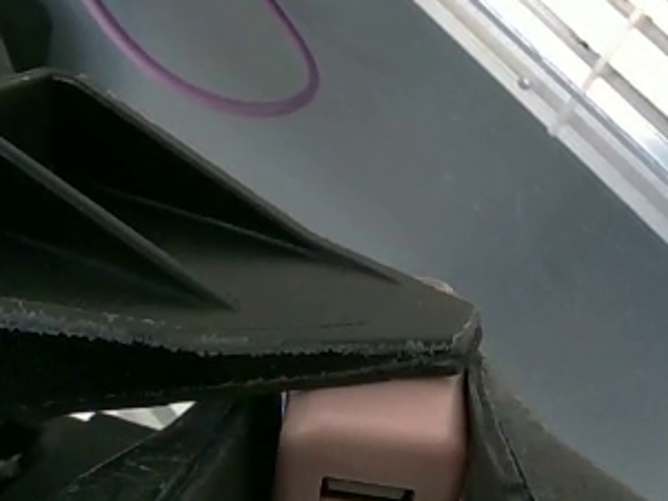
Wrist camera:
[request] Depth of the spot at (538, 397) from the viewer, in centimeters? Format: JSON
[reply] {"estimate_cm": 51}
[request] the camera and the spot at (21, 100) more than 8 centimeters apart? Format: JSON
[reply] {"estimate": true}
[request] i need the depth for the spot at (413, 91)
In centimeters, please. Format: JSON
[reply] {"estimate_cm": 46}
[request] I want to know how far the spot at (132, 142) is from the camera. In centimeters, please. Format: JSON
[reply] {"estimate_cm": 14}
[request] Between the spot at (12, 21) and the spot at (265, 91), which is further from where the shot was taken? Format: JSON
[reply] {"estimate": "spot at (12, 21)"}
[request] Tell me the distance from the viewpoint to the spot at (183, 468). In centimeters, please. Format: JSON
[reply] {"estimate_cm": 9}
